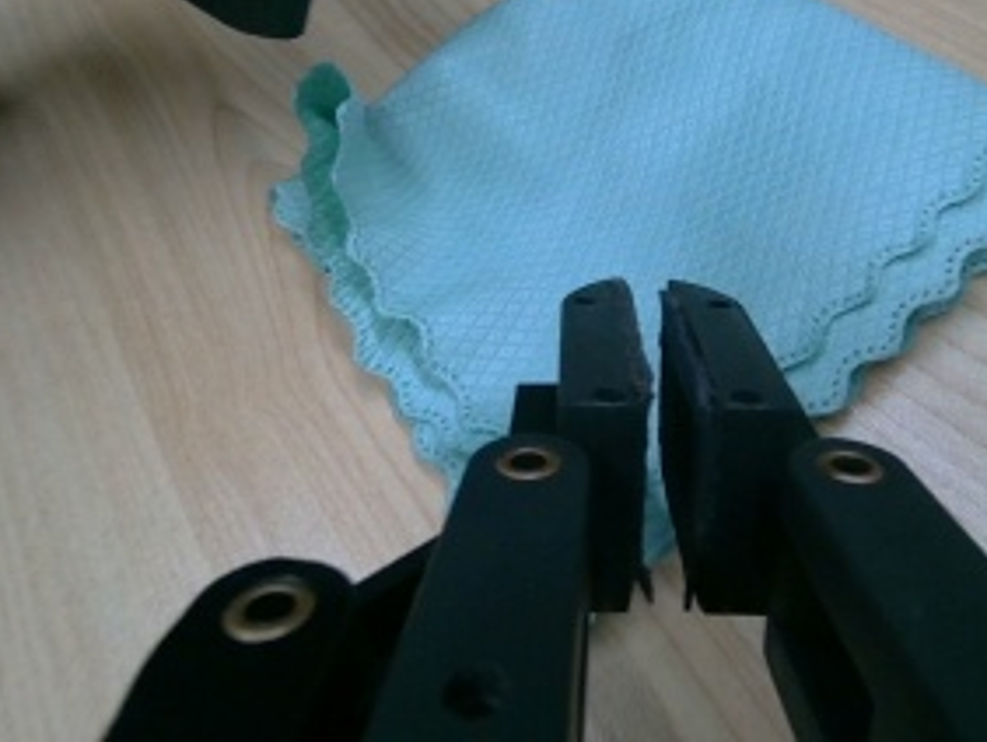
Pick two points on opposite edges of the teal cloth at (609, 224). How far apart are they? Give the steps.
Actual span ≈ 13.4 cm
Opposite edges: (354, 335), (962, 72)
Span in pixels = √((962 − 354)² + (335 − 72)²) = 662 px
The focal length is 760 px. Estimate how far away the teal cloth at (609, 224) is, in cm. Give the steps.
Depth = focal length × actual span ÷ span in pixels = 760 × 13.4 ÷ 662 = 15.4 cm
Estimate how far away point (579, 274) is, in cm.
14.4
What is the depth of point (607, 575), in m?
0.075
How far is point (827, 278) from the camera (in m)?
0.139
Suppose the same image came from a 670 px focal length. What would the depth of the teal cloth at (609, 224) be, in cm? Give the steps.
Depth = focal length × actual span ÷ span in pixels = 670 × 13.4 ÷ 662 = 13.6 cm
